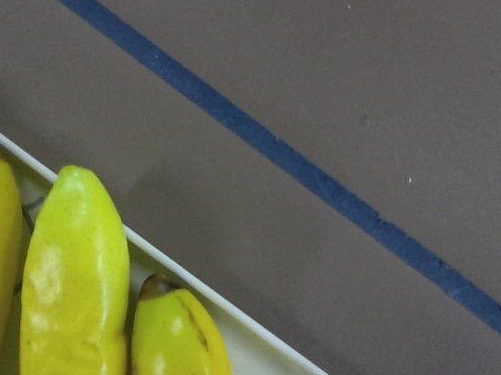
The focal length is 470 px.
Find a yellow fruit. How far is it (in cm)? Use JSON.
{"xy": [76, 270], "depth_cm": 15.3}
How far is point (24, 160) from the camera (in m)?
0.186
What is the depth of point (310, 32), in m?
0.197
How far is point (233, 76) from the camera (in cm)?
19.6
